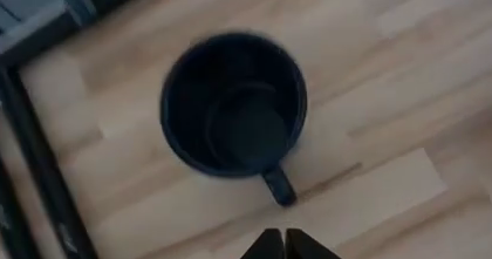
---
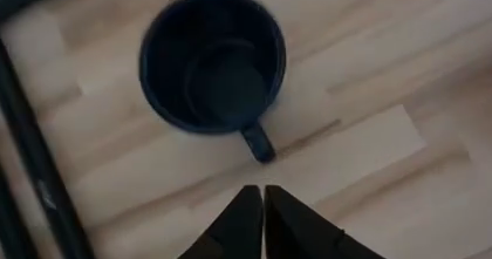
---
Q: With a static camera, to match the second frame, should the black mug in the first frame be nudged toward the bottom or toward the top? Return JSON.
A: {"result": "toward the top"}
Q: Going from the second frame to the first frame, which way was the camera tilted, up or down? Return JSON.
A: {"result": "up"}
